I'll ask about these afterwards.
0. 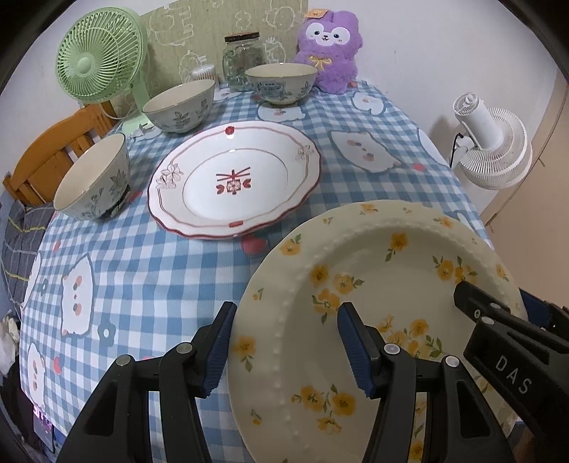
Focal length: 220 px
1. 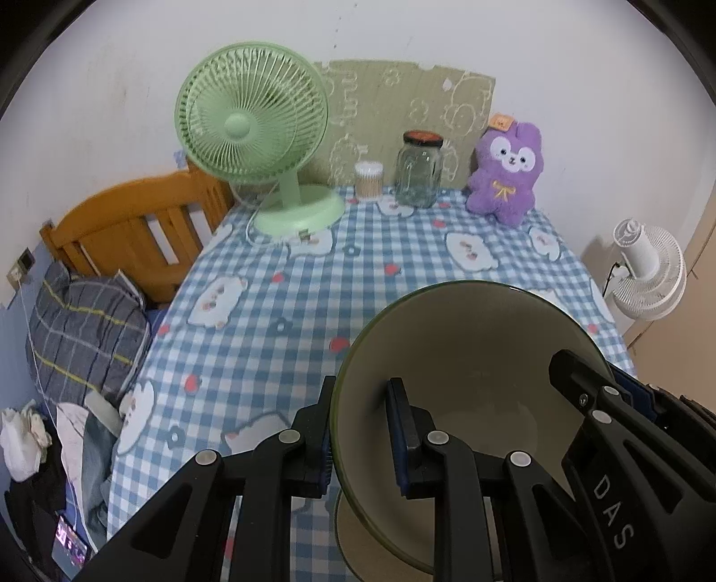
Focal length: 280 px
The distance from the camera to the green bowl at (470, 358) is 5 inches.
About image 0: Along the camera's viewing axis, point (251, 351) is 4 inches out.
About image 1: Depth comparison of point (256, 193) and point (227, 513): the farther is point (256, 193).
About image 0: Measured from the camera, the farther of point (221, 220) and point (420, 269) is point (221, 220).
